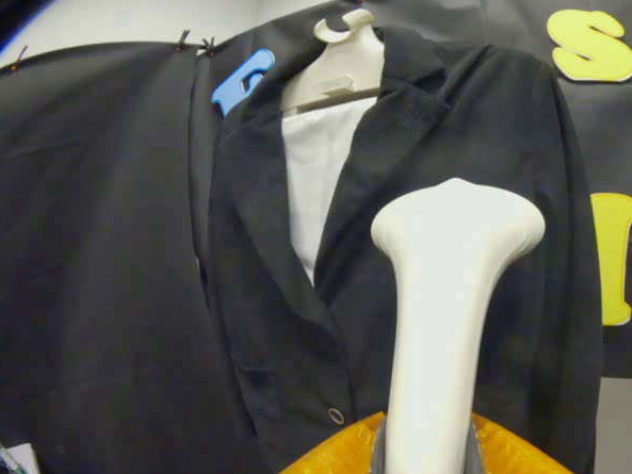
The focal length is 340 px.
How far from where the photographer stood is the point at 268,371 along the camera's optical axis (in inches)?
13.61

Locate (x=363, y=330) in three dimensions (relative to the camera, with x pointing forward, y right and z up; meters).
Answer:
(0.284, 0.039, -0.092)

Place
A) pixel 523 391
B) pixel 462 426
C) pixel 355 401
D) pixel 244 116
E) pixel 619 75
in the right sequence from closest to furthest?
pixel 462 426, pixel 523 391, pixel 355 401, pixel 244 116, pixel 619 75

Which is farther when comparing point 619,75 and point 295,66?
point 619,75

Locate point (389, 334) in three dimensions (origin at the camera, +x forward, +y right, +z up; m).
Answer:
(0.270, 0.059, -0.093)

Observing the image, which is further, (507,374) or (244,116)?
(244,116)

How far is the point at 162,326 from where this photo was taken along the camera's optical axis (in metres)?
0.912

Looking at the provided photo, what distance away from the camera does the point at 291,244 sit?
32.1 cm

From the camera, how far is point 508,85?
0.242m

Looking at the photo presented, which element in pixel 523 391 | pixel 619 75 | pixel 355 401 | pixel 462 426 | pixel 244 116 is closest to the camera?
pixel 462 426

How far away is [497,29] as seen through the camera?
0.560 meters

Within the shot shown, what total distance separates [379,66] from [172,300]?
35.62 inches

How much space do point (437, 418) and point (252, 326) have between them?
11.12 inches

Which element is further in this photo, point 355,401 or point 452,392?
point 355,401

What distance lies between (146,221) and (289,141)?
74.9 cm

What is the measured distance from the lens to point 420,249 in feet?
0.452

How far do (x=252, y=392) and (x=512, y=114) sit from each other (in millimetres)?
428

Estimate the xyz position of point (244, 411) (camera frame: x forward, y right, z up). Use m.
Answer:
(0.431, -0.124, -0.275)

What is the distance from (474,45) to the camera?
0.267 m

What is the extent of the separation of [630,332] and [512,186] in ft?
2.010

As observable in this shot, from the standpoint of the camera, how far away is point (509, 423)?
0.211 meters

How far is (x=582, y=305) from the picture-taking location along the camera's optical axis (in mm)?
211

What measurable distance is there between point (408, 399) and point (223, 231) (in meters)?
0.308
